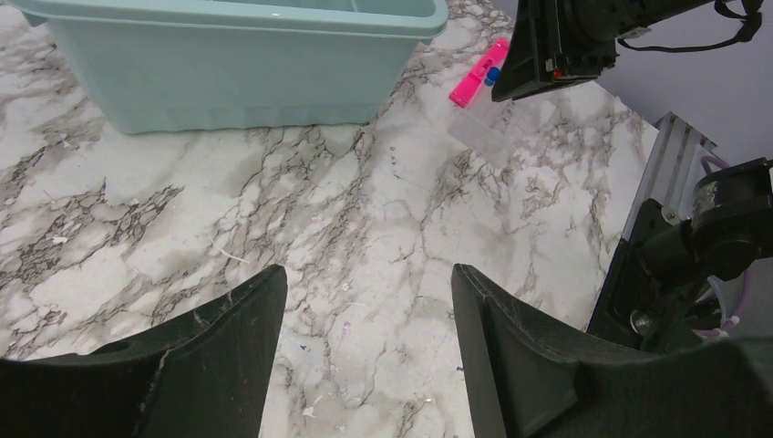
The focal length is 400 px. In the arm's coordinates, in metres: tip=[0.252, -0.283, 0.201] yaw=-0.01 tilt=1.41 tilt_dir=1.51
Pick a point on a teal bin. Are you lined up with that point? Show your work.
Teal bin: at (186, 64)
Where the gripper would land if lowered vertically: (307, 367)
Gap right in the image ≈ -0.117 m
Gap up in the image ≈ 0.180 m
Image right, in the arm's axes = (cos(yaw), sin(yaw)) = (cos(-0.01), sin(-0.01)) = (1.000, -0.010)
Image up, in the arm's axes = (-sin(yaw), cos(yaw)) = (0.010, 1.000)
Move = gap right * image right + gap up * image up = -0.117 * (1.000, -0.010) + 0.180 * (0.010, 1.000) = (-0.115, 0.181) m
Goal = tip + move = (0.252, -0.283) + (-0.115, 0.181) = (0.137, -0.102) m
Length of the move = sqrt((-0.115)^2 + 0.181^2) = 0.214 m
Lined up (within 0.02 m)? 0.214 >= 0.02, so no
